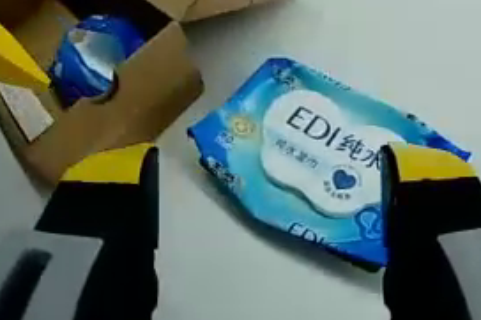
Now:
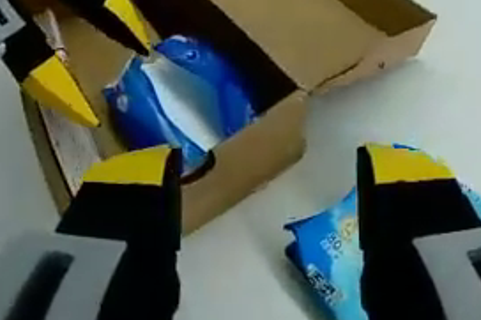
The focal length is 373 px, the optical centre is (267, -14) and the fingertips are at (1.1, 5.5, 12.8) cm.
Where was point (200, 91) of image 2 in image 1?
[112, 46]
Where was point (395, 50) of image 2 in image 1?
out of view
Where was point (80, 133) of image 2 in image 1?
[30, 95]
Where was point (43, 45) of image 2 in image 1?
out of view
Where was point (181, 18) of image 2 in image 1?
[97, 3]
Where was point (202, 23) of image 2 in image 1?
[113, 3]
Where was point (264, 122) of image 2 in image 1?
[150, 48]
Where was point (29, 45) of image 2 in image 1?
out of view
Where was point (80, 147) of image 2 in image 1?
[31, 106]
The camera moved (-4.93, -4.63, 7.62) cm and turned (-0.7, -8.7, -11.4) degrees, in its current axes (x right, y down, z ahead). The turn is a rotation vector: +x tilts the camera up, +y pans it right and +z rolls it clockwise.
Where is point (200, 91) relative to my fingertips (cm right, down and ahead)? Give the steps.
In image 1: (112, 46)
Lens distortion: noticeable, but triangulation still works here
Corrected for the turn = (112, 46) rotated by (0.7, 8.7, 11.4) degrees = (167, 14)
Parallax in y = 14 - 91 = -77 px
Pixels from centre = 14 - (-14) = 28 px
Depth = (focal length · move down - pixels from centre · move ahead) / parallax = (373 · (-4.63) - 28 · 7.62) / (-77) = (-1726.99 - 213.36) / (-77) = -1940.35 / (-77) = 25.2 cm
Right of the camera ≈ -4.7 cm
Down from the camera ≈ 7.3 cm
From the fingertips = (right, down, depth) - fingertips = (-4.7, 7.3, 25.2) - (1.1, 5.5, 12.8) = (-5.8, 1.8, 12.4) cm
Between the fingers? no
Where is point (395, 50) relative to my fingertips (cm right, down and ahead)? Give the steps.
In image 1: out of view, so can't triangulate
Estimated depth ≈ 25.5 cm
Right of the camera ≈ 9.2 cm
Down from the camera ≈ 4.6 cm
From the fingertips = (right, down, depth) - fingertips = (9.2, 4.6, 25.5) - (1.1, 5.5, 12.8) = (8.1, -0.9, 12.7) cm
Between the fingers? no
